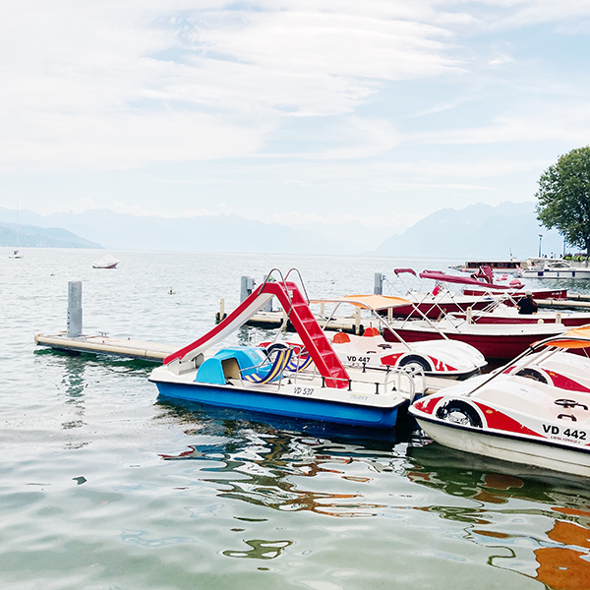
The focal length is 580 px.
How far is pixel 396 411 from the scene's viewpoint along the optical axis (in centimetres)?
1059

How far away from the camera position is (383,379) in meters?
12.6

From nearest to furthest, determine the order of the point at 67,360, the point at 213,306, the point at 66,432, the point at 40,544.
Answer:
the point at 40,544
the point at 66,432
the point at 67,360
the point at 213,306

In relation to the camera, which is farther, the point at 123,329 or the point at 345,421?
the point at 123,329

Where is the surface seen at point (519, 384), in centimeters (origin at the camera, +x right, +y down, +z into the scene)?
(373, 149, 963)

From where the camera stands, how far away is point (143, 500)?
7.62m

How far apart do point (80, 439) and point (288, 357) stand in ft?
14.1

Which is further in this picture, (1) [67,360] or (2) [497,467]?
(1) [67,360]

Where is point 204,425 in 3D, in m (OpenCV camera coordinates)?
(-1.74, 2.49, 11.11)

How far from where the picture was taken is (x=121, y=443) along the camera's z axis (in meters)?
9.89

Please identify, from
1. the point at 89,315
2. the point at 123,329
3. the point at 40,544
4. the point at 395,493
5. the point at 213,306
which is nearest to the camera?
the point at 40,544

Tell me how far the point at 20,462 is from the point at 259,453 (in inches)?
145

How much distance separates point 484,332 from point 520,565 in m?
13.0

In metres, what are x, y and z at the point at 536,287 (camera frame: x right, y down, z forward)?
(23.06, -0.70, 55.50)

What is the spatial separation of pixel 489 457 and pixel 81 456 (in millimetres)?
6459

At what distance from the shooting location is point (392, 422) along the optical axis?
10.6 meters

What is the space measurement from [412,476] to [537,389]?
2832mm

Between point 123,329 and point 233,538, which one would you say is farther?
point 123,329

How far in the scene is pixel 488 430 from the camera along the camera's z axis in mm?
8938

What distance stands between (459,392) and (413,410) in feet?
2.67

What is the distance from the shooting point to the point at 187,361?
1316 centimetres

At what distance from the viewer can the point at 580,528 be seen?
704cm

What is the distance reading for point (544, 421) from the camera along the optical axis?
341 inches
